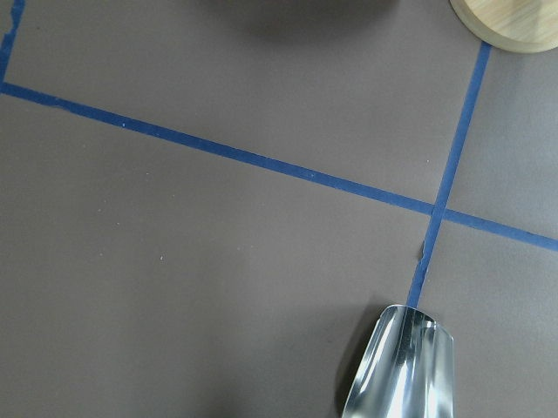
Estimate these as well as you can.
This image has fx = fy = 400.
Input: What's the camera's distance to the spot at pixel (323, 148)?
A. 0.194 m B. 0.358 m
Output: B
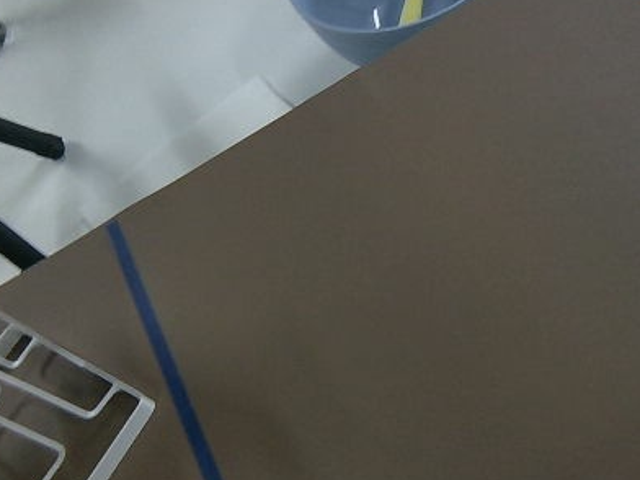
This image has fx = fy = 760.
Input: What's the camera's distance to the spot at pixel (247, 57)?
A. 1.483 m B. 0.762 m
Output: B
